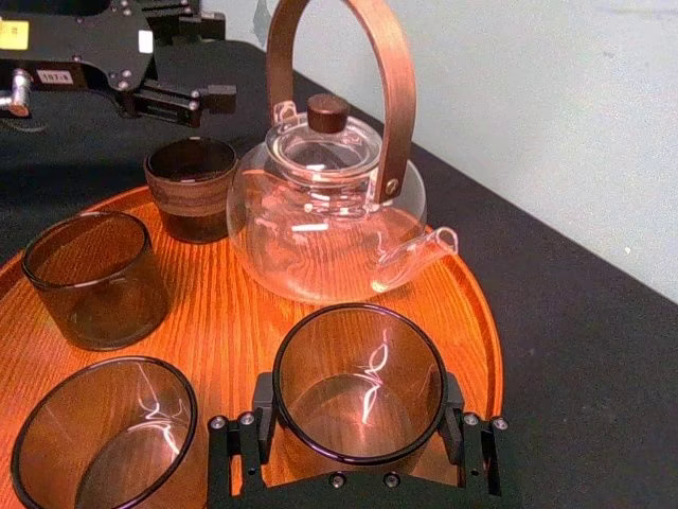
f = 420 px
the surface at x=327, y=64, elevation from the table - 32mm
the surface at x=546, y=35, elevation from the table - 143mm
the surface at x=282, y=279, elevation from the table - 28mm
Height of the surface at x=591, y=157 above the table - 70mm
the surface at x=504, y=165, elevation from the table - 26mm
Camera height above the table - 223mm
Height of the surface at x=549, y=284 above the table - 0mm
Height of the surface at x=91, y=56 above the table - 133mm
